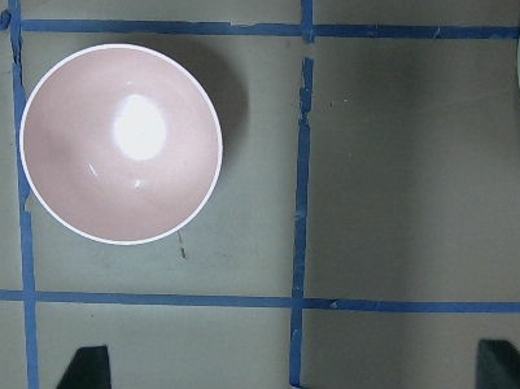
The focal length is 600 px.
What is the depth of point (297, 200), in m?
0.521
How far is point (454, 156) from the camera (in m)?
0.511
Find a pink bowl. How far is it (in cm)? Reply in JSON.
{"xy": [122, 132], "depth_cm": 51.2}
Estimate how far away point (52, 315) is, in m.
0.543
